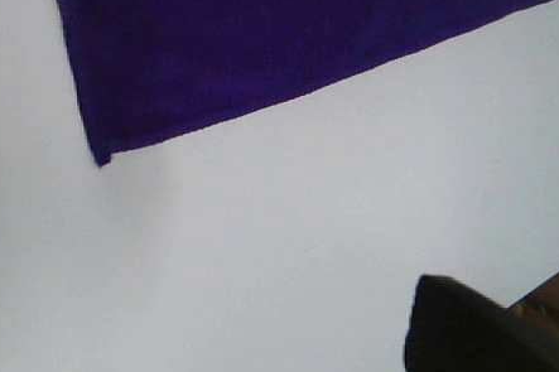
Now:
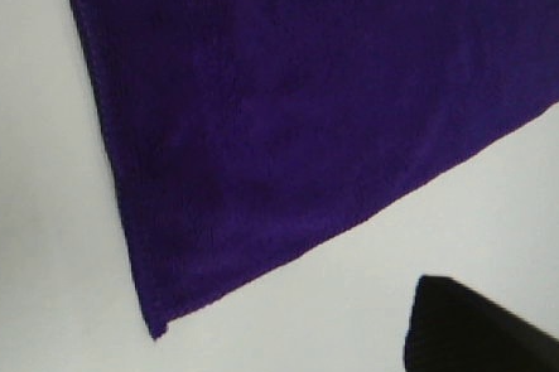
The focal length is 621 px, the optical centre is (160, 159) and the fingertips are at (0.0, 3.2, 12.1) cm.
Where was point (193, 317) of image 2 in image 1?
[138, 153]
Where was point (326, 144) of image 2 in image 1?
[268, 16]
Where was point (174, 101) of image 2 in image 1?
out of view
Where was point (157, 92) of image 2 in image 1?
out of view
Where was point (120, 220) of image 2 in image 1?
[68, 58]
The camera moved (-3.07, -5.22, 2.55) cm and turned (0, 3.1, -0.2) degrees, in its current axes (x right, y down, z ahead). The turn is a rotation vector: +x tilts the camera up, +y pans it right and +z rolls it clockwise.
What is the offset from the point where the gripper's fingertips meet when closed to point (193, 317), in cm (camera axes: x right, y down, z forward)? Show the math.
In image 1: (138, 153)
Lens distortion: small
Without the rotation = (138, 153) rotated by (0, -3.1, 0.2) degrees = (104, 153)
Disparity in y = 153 − 317 = -164 px
Pixels from centre = 153 − 159 = -6 px
Depth = (focal length × move down − pixels from centre × move ahead) ÷ disparity = (621 × (-5.22) − (-6) × 2.55) ÷ (-164) = (-3241.62 − (-15.3)) ÷ (-164) = -3226.32 ÷ (-164) = 19.7 cm
Right of the camera = (x − centre x) × depth ÷ focal length = (193 − 160) × 19.7 ÷ 621 = 1.0 cm
Down from the camera = (y − centre y) × depth ÷ focal length = (317 − 159) × 19.7 ÷ 621 = 5.0 cm
From the fingertips = (right, down, depth) − fingertips = (1.0, 5.0, 19.7) − (0.0, 3.2, 12.1) = (1.0, 1.8, 7.6) cm
Between the fingers? no
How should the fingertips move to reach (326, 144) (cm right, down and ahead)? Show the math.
In image 1: (268, 16)
Lens distortion: small
Without the rotation = (268, 16) rotated by (0, -3.1, 0.2) degrees = (234, 17)
Disparity in y = 17 − 144 = -127 px
Pixels from centre = 17 − 159 = -142 px
Depth = (focal length × move down − pixels from centre × move ahead) ÷ disparity = (621 × (-5.22) − (-142) × 2.55) ÷ (-127) = (-3241.62 − (-362.1)) ÷ (-127) = -2879.52 ÷ (-127) = 22.7 cm
Right of the camera = (x − centre x) × depth ÷ focal length = (326 − 160) × 22.7 ÷ 621 = 6.1 cm
Down from the camera = (y − centre y) × depth ÷ focal length = (144 − 159) × 22.7 ÷ 621 = -0.5 cm
From the fingertips = (right, down, depth) − fingertips = (6.1, -0.5, 22.7) − (0.0, 3.2, 12.1) = (6.1, -3.7, 10.6) cm
Between the fingers? no
